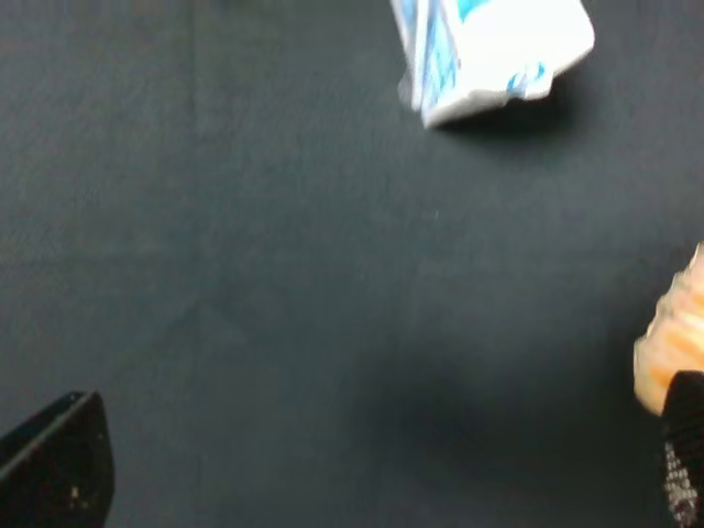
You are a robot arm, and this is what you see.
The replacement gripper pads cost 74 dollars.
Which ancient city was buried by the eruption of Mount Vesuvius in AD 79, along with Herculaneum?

Pompeii

is the carton @ (494,50) nearer to camera compared to the point @ (672,345)
Reply YES or NO.

YES.

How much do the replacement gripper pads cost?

They cost 74 dollars.

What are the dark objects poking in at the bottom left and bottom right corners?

They appear to be the fingers of the gripper.

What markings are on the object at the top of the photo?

It has blue markings on a white background.

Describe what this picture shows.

A blurry close-up shows a dark cloth-like surface with a white and blue package at the top, a pale orange ridged object at the right edge, and dark gripper fingers in the lower corners.

